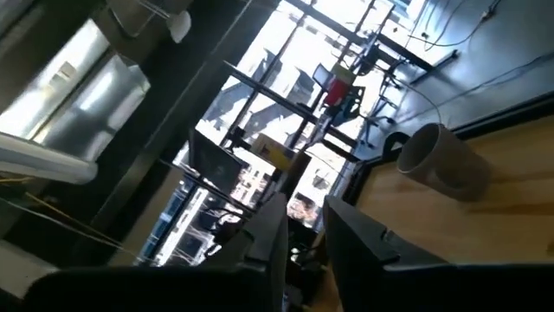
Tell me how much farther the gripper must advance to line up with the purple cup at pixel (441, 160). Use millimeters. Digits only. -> 249
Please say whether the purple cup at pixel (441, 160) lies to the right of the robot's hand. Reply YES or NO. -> YES
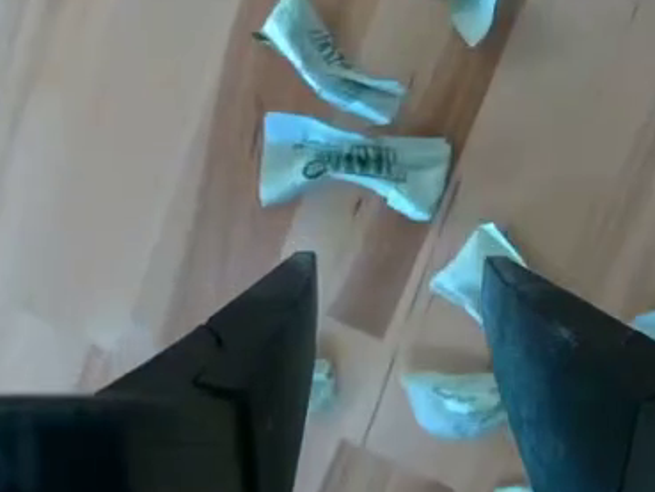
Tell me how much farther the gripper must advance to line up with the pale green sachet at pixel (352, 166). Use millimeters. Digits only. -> 81
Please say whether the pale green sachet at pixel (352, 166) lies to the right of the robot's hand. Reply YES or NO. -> NO
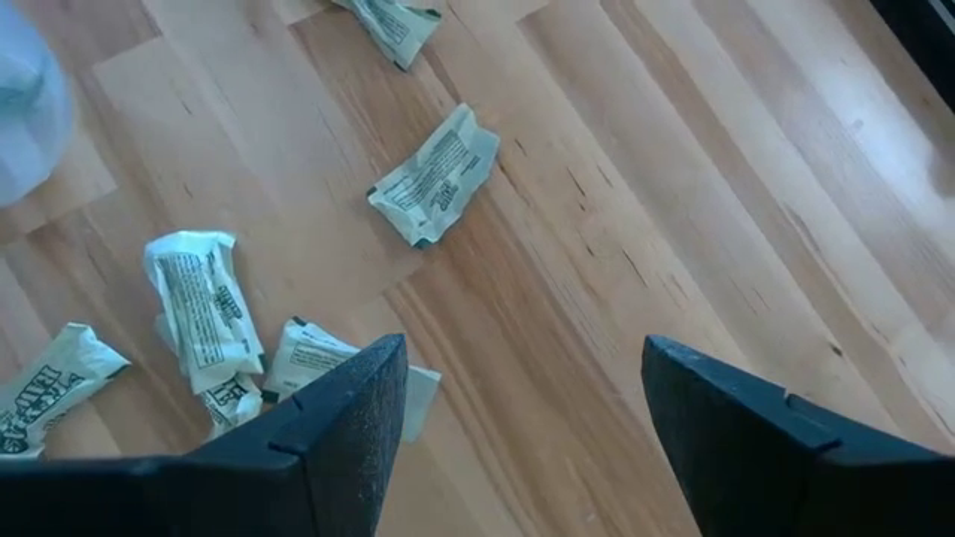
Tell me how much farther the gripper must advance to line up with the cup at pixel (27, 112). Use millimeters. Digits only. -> 92
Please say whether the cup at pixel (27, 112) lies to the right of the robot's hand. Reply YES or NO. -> NO
